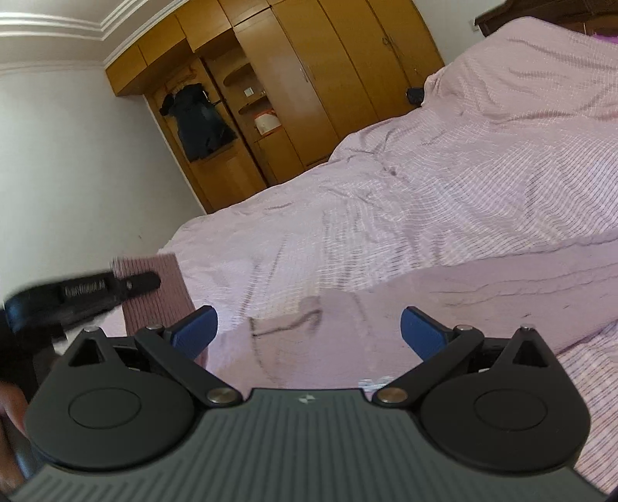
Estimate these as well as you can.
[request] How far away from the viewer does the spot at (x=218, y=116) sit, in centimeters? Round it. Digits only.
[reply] 304
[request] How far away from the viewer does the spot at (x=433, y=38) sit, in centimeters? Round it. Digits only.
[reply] 216
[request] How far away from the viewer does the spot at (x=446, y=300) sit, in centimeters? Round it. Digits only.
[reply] 29
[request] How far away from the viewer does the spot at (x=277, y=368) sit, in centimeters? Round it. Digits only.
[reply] 32
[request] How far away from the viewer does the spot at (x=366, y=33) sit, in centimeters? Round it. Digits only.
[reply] 221
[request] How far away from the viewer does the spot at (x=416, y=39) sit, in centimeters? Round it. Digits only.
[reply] 220
